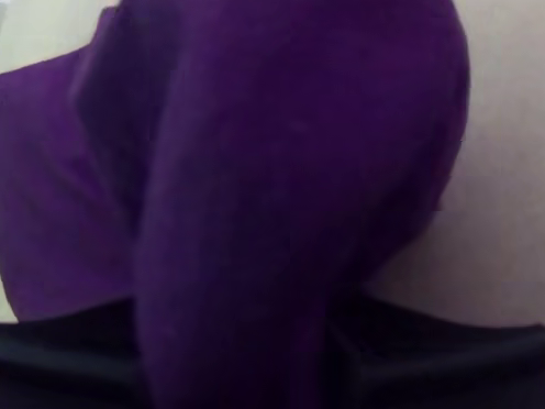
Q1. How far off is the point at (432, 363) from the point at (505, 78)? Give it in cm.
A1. 8.1

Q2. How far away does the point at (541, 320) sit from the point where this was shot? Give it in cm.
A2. 7.6

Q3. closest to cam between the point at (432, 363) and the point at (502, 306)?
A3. point at (432, 363)

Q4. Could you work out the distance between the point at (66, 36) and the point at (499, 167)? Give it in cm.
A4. 30.1

